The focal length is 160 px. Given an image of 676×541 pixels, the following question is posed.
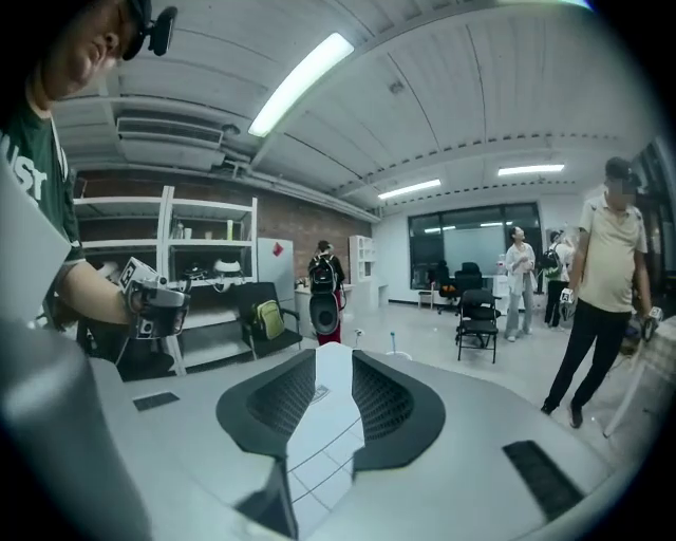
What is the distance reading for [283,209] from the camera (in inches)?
110.15

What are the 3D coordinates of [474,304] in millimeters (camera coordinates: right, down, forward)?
(2166, 528, 2002)

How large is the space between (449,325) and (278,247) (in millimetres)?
3178

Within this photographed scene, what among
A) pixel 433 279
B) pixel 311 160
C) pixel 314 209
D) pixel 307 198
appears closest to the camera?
pixel 311 160

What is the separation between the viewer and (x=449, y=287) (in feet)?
10.424

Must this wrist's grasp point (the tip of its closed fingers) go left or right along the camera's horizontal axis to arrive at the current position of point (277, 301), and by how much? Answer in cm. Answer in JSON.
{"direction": "left", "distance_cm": 68.4}

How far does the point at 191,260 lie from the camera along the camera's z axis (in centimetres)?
141.7

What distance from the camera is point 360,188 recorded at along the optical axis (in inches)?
118.54

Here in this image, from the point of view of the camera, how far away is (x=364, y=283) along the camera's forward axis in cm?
365.2

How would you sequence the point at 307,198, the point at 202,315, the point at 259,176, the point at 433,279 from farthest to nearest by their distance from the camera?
the point at 433,279, the point at 307,198, the point at 259,176, the point at 202,315

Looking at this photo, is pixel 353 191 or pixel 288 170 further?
pixel 353 191

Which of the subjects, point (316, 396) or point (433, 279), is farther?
point (433, 279)

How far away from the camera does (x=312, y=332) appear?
2.558 meters

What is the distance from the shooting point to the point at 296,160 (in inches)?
89.65

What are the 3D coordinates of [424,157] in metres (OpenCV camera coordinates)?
(1.448, -1.858, 2.105)

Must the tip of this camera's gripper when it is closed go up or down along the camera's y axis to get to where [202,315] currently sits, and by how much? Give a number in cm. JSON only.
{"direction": "down", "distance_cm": 47.5}

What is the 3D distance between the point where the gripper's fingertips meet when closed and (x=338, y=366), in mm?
482

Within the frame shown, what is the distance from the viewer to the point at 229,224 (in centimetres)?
159.2

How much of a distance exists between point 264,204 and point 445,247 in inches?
175.11

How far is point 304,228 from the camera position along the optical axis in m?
3.142

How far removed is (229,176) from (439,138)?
3.110 metres

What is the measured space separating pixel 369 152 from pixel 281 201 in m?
1.748

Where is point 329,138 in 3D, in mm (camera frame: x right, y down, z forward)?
(-96, -1855, 1867)

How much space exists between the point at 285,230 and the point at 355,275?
6.637 ft

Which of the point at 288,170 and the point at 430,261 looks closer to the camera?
the point at 288,170

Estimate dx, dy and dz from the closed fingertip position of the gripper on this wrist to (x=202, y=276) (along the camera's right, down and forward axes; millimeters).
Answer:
(-1412, 3, 1301)

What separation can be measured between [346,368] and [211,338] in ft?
7.201
